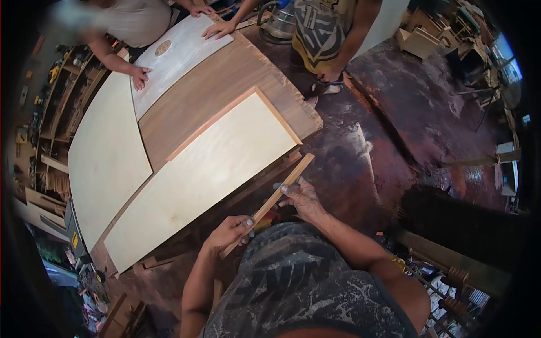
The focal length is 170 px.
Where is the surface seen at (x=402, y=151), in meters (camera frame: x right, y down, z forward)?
(1.198, -0.125, 1.235)

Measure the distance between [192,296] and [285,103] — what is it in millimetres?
611

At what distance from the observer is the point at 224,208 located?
116.6 centimetres

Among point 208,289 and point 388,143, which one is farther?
point 388,143

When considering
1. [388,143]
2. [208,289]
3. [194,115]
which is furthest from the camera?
[388,143]

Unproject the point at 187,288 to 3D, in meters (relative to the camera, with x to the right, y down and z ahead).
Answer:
(-0.210, 0.310, 0.320)

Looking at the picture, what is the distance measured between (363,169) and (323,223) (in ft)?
3.591

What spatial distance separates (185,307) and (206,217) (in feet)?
3.025

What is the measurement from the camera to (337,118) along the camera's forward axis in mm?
1348

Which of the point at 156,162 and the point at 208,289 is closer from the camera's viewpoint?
the point at 208,289

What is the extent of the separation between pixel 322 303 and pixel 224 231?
298 millimetres

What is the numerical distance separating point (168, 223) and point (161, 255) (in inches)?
36.72

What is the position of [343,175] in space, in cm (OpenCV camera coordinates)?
(57.3, 7.9, 128.4)

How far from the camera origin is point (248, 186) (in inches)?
46.86

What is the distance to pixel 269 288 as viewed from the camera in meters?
0.257

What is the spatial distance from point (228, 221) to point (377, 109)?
160.1 cm

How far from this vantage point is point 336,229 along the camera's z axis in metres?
0.392

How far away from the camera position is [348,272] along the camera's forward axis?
0.744 ft

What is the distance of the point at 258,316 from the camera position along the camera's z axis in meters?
0.183

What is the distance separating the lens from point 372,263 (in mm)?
301

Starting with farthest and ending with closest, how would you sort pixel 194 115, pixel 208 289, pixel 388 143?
pixel 388 143, pixel 194 115, pixel 208 289

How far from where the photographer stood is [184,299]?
0.305m
